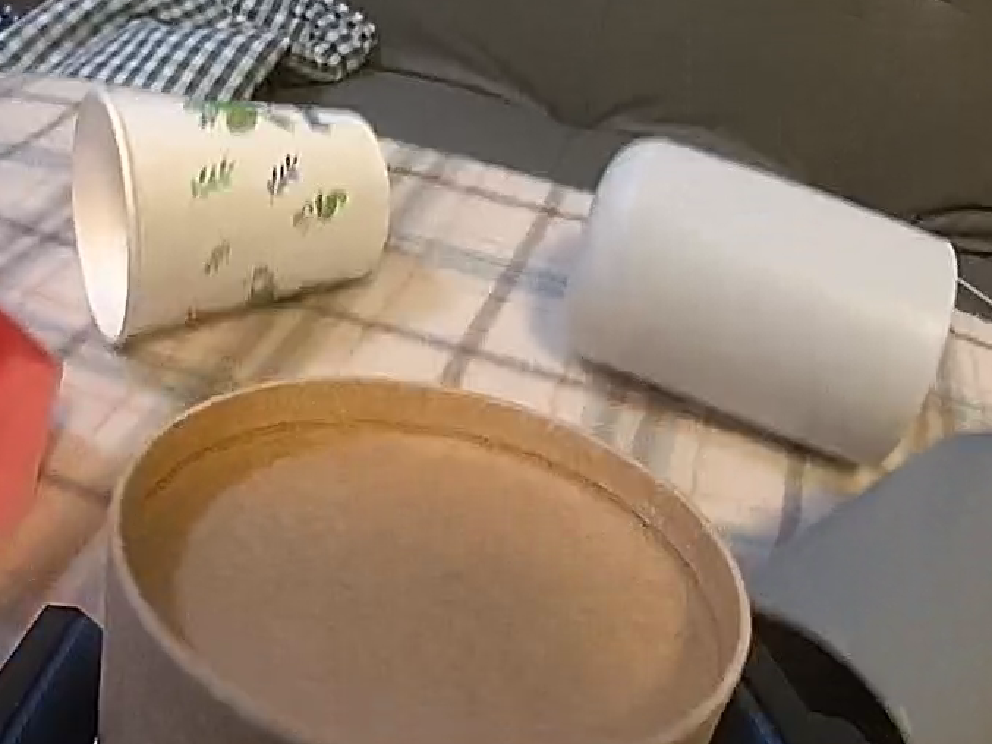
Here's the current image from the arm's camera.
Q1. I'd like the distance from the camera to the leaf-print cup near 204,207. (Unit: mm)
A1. 225 millimetres.

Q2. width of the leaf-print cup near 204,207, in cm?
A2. 5.8 centimetres.

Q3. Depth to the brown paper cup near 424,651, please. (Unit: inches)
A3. 3.7 inches.

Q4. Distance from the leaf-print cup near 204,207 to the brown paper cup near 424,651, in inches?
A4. 6.3 inches.

